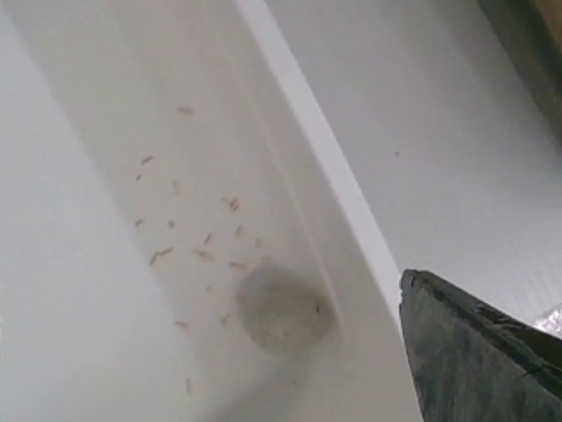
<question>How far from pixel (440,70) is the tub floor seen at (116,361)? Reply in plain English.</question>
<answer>Somewhere around 20.4cm.</answer>
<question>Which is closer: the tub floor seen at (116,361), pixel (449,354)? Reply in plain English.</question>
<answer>That's pixel (449,354).</answer>
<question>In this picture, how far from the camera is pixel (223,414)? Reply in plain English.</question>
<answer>It's 32.7cm away.</answer>
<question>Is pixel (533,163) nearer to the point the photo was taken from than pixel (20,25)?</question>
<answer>No.</answer>
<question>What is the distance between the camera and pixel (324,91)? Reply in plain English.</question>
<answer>Close to 31.8cm.</answer>
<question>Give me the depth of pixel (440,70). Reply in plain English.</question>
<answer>About 32.5cm.</answer>
